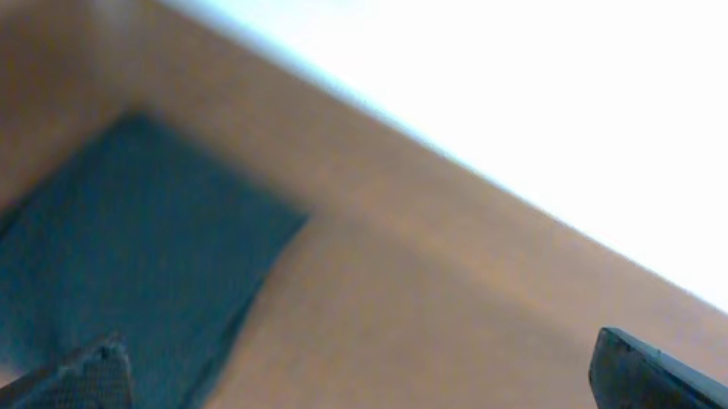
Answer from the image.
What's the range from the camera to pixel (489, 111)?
52.2 cm
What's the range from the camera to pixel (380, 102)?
57.5 cm
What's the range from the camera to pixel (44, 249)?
39.1 cm
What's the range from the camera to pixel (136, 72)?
52.4 cm
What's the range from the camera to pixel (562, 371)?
47.7 cm
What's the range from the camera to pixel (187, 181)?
46.4 cm
